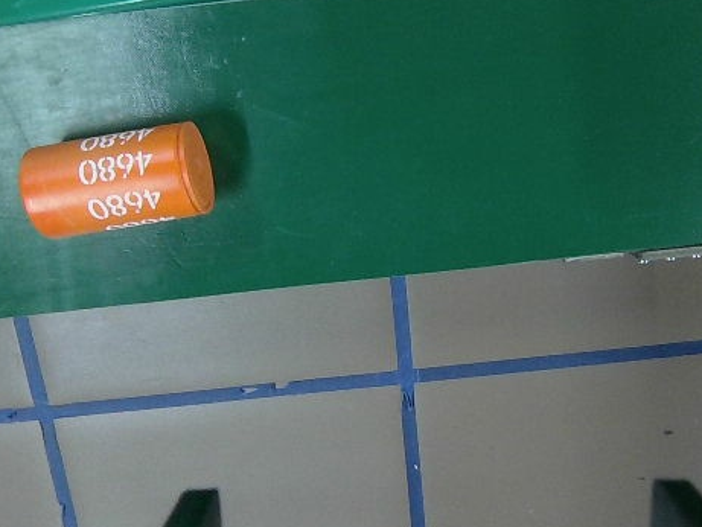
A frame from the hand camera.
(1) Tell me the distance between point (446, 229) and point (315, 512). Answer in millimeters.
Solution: 248 mm
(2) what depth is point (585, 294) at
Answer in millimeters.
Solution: 456 mm
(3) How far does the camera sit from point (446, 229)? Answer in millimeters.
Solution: 373 mm
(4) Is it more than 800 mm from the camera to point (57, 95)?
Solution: no
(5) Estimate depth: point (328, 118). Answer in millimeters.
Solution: 361 mm
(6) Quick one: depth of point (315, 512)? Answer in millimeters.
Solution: 508 mm
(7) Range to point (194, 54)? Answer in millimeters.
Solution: 355 mm
